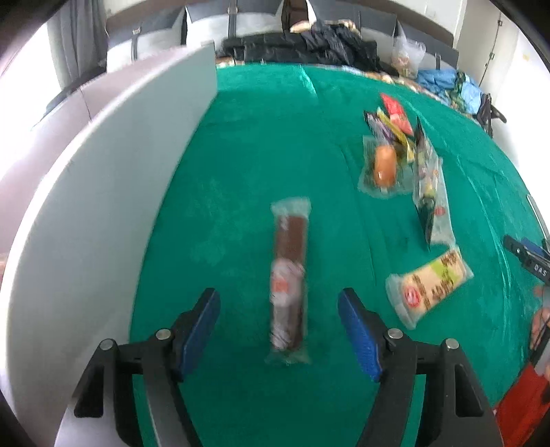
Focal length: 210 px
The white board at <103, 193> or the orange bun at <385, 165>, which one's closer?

Pretty sure it's the white board.

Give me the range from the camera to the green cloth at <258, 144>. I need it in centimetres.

The green cloth at <258, 144> sits about 21.3 centimetres away.

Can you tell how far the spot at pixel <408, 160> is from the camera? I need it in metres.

Somewhere near 0.195 metres.

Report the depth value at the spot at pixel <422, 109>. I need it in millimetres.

Approximately 344 millimetres.

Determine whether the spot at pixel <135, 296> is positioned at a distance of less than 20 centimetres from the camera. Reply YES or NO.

YES.

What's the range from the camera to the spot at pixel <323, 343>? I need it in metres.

Depth: 0.120 metres.

